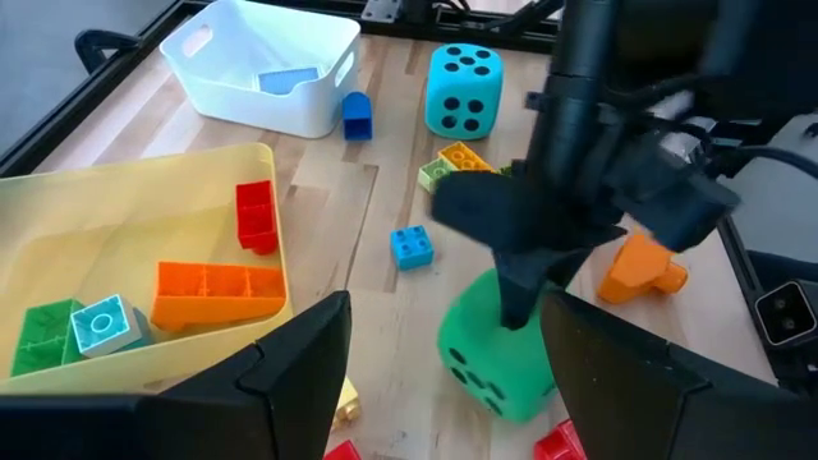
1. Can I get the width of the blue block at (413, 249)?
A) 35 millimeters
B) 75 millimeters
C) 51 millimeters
A
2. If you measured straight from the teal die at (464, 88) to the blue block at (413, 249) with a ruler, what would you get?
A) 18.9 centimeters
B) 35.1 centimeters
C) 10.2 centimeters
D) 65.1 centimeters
A
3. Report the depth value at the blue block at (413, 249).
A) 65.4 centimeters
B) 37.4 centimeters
B
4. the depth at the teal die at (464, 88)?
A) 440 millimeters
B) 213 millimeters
A
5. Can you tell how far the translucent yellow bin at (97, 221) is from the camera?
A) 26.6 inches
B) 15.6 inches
B
